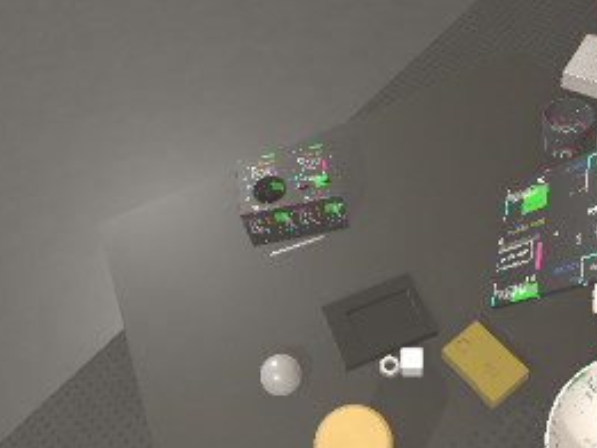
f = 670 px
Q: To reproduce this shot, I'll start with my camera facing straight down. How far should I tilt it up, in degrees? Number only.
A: 36
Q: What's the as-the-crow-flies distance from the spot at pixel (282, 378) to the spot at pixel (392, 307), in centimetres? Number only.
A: 14.9
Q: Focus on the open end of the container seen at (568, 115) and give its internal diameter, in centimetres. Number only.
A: 5.7
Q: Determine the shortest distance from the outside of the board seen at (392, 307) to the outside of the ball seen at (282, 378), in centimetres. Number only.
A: 4.6
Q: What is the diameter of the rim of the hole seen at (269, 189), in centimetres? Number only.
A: 4.2
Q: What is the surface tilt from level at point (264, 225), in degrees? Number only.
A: 90
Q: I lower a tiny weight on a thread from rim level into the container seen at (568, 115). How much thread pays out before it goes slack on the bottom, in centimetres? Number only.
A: 4.2
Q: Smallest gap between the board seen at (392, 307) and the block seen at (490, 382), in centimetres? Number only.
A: 2.2
